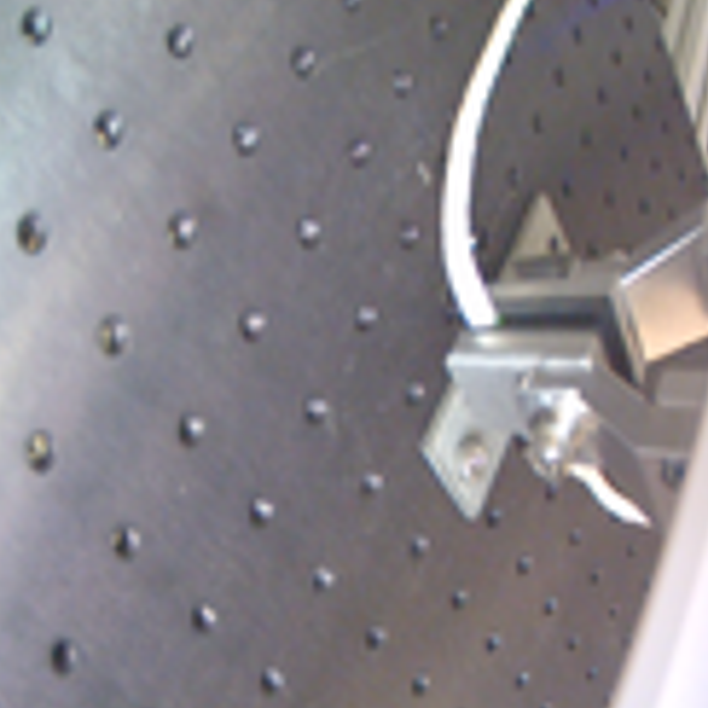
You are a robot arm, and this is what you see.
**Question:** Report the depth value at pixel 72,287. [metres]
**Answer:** roughly 0.125m

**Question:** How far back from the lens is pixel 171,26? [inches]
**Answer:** roughly 5.4in

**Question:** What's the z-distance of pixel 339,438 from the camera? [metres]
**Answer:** roughly 0.166m

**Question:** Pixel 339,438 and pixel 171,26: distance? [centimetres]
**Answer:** roughly 9.1cm

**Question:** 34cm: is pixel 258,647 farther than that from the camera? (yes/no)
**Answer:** no

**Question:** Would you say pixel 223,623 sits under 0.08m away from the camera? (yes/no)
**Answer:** no

